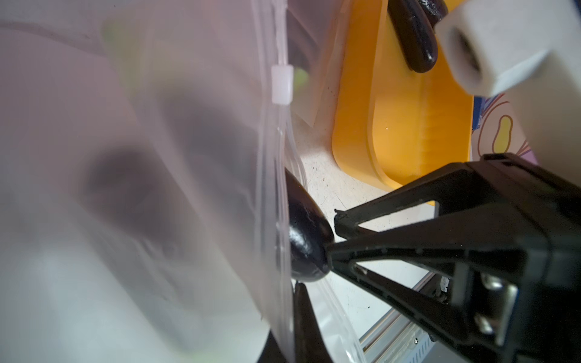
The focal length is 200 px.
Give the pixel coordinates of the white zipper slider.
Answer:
(281, 85)

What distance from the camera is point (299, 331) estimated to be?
0.216ft

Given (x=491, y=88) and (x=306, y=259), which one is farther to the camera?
(x=306, y=259)

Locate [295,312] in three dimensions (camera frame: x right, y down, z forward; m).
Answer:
(0.002, 0.046, 0.073)

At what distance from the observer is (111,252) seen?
13.8cm

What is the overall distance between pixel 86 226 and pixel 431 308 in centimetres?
20.7

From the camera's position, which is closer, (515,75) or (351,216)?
(515,75)

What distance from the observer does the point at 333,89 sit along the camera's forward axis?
0.257 meters

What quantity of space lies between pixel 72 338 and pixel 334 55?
336mm

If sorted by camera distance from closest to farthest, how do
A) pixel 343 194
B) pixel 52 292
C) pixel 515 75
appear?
pixel 515 75 < pixel 52 292 < pixel 343 194

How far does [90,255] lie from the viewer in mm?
133

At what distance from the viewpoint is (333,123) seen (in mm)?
257

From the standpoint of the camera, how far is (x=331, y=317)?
0.253m

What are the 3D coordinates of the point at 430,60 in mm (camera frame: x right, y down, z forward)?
(233, -184, 339)

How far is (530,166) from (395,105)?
0.257 metres

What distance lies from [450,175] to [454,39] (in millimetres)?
66

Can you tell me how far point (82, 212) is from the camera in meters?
0.130

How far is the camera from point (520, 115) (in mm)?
88
